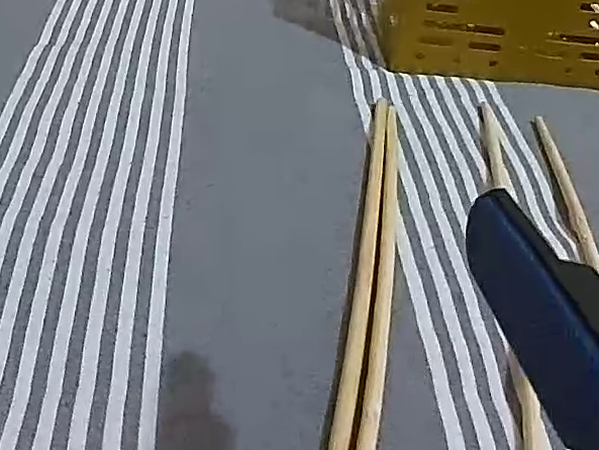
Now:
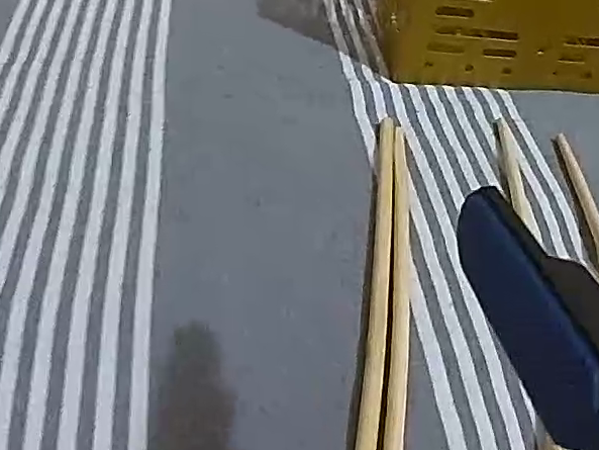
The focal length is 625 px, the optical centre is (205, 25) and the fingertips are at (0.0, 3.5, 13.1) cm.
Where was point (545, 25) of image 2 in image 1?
[527, 23]
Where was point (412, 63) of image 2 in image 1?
[405, 54]
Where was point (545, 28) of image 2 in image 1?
[528, 25]
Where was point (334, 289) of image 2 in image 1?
[328, 243]
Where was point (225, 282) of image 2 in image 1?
[231, 267]
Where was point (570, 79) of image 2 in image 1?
[551, 73]
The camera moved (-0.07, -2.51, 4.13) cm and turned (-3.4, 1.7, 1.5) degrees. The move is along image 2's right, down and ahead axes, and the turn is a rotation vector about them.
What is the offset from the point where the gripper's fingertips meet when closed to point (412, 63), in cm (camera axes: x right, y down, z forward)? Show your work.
In image 1: (405, 54)
Lens distortion: small
With the camera's turn undone = (405, 54) rotated by (3.4, -1.7, -1.5) degrees = (385, 12)
Shift in y = 12 - 63 = -51 px
Pixels from centre = 12 - 25 = -13 px
Depth = (focal length · move down - pixels from centre · move ahead) / shift = (625 · (-2.51) - (-13) · 4.13) / (-51) = (-1568.75 - (-53.69)) / (-51) = -1515.06 / (-51) = 29.7 cm
Right of the camera ≈ 10.3 cm
Down from the camera ≈ 1.9 cm
From the fingertips = (right, down, depth) - fingertips = (10.3, 1.9, 29.7) - (0.0, 3.5, 13.1) = (10.3, -1.6, 16.6) cm
If I closed now, would that point be between the fingertips? no
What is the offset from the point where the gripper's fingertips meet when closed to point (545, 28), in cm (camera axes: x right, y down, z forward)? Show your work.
In image 1: (528, 25)
Lens distortion: noticeable, but triangulation still works here
With the camera's turn undone = (528, 25) rotated by (3.4, -1.7, -1.5) degrees = (505, -20)
Shift in y = -20 - 28 = -48 px
Pixels from centre = -20 - 25 = -45 px
Depth = (focal length · move down - pixels from centre · move ahead) / shift = (625 · (-2.51) - (-45) · 4.13) / (-48) = (-1568.75 - (-185.85)) / (-48) = -1382.9 / (-48) = 28.8 cm
Right of the camera ≈ 17.6 cm
Down from the camera ≈ 0.2 cm
From the fingertips = (right, down, depth) - fingertips = (17.6, 0.2, 28.8) - (0.0, 3.5, 13.1) = (17.6, -3.3, 15.7) cm
If I closed now, would that point be between the fingertips? no
